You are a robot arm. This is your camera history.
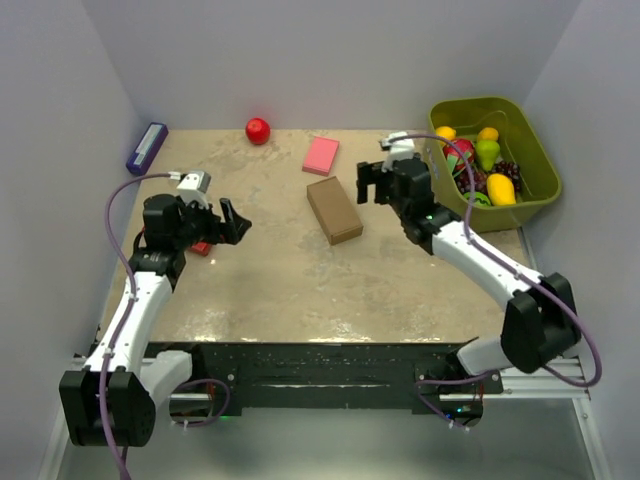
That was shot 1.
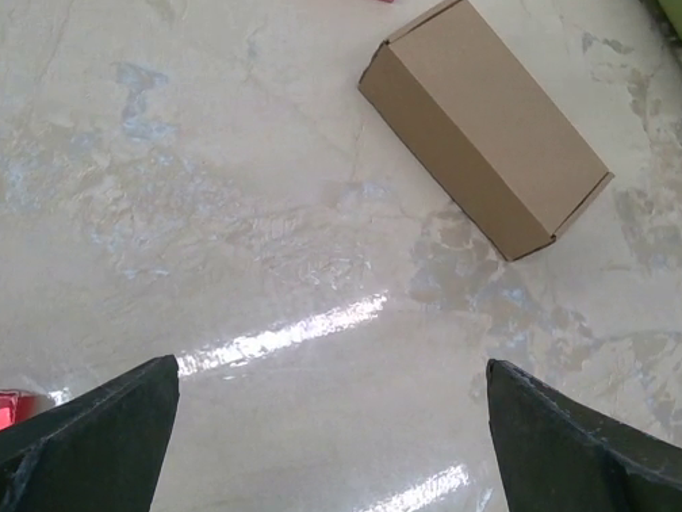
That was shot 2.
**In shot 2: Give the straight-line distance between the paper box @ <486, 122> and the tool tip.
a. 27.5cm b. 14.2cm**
a

